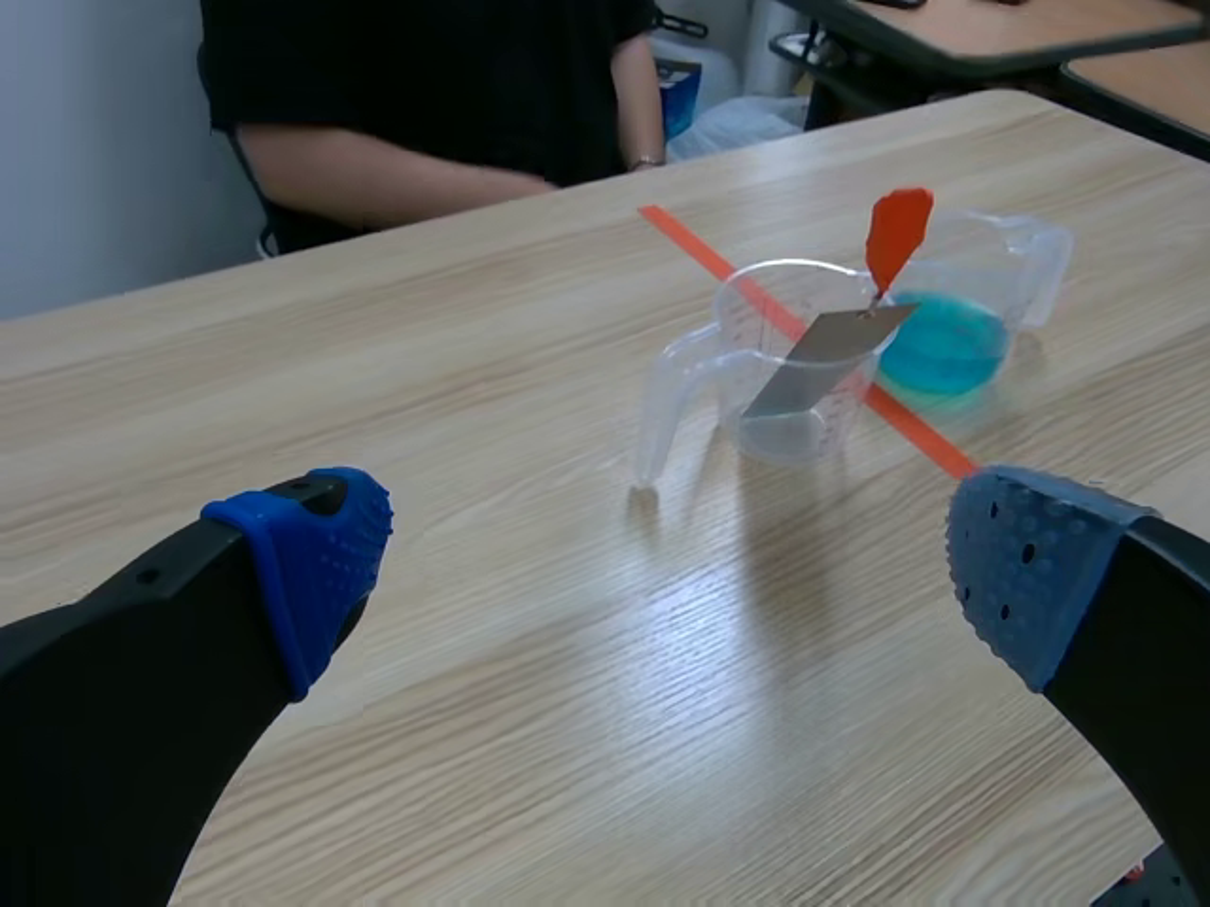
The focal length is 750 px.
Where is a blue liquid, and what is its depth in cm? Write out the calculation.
Pixel: (948, 350)
Opposite edges: (935, 391), (958, 300)
Span in the image = sqrt((958 - 935)**2 + (391 - 300)**2) = 94 px
Real span ~ 5.6 cm
Distance = focal length * real span / span in the image = 750 * 5.6 / 94 = 44.7 cm
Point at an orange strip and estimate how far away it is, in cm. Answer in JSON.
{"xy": [927, 439], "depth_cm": 44.3}
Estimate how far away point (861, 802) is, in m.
0.297
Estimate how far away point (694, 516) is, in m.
0.401
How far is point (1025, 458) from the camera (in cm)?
43.3
